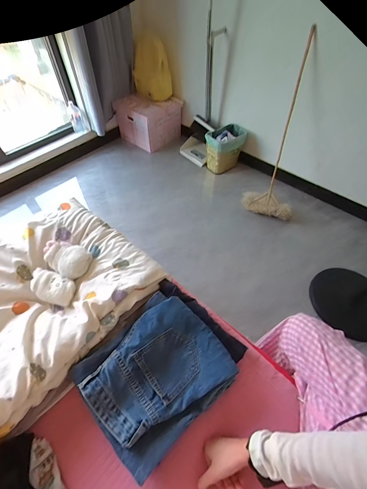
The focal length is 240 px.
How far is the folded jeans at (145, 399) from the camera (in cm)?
52.0
